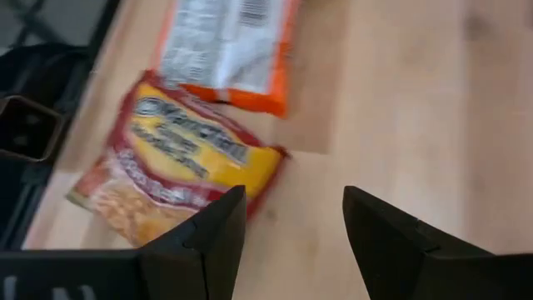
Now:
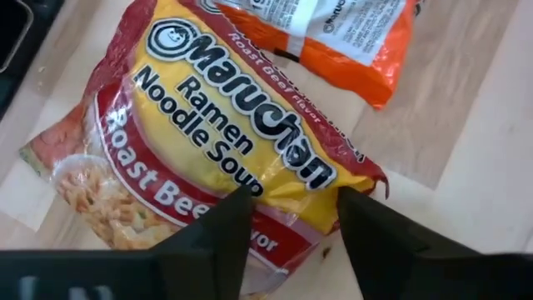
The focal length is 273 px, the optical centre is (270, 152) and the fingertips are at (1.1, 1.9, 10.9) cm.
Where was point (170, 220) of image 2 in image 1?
[160, 205]
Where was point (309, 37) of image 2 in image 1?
[229, 88]
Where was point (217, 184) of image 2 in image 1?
[182, 175]
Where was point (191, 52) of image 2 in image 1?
[161, 111]
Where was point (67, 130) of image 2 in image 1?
[98, 171]
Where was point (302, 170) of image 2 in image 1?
[230, 153]
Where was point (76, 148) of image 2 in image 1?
[105, 179]
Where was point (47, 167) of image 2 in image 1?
[87, 198]
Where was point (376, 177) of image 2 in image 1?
[280, 150]
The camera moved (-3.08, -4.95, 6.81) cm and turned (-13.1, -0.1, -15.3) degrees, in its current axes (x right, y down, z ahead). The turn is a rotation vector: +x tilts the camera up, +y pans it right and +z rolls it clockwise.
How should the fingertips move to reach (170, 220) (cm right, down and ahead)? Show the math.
Same point in image 1: (160, 205)
Lens distortion: small
Without the rotation = (160, 205) rotated by (13.1, 0.1, 15.3) degrees = (159, 112)
Disparity in y = 112 - 220 = -108 px
Pixels from centre = 112 - 152 = -40 px
Depth = (focal length * move down - pixels from centre * move ahead) / disparity = (273 * (-4.95) - (-40) * 6.81) / (-108) = (-1351.35 - (-272.4)) / (-108) = -1078.95 / (-108) = 10.0 cm
Right of the camera = (x - centre x) * depth / focal length = (170 - 270) * 10.0 / 273 = -3.7 cm
Down from the camera = (y - centre y) * depth / focal length = (220 - 152) * 10.0 / 273 = 2.5 cm
Offset = (right, down, depth) - fingertips = (-3.7, 2.5, 10.0) - (1.1, 1.9, 10.9) = (-4.8, 0.6, -0.9) cm
Between the fingers? maybe
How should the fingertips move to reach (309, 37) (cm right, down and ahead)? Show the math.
Same point in image 1: (229, 88)
Lens distortion: small
Without the rotation = (229, 88) rotated by (13.1, 0.1, 15.3) degrees = (255, 8)
Disparity in x = 255 - 309 = -54 px
Pixels from centre = 255 - 270 = -15 px
Depth = (focal length * move right - pixels from centre * move ahead) / disparity = (273 * (-3.08) - (-15) * 6.81) / (-54) = (-840.84 - (-102.15)) / (-54) = -738.69 / (-54) = 13.7 cm
Right of the camera = (x - centre x) * depth / focal length = (309 - 270) * 13.7 / 273 = 2.0 cm
Down from the camera = (y - centre y) * depth / focal length = (37 - 152) * 13.7 / 273 = -5.8 cm
Offset = (right, down, depth) - fingertips = (2.0, -5.8, 13.7) - (1.1, 1.9, 10.9) = (0.9, -7.7, 2.8) cm
Between the fingers? no
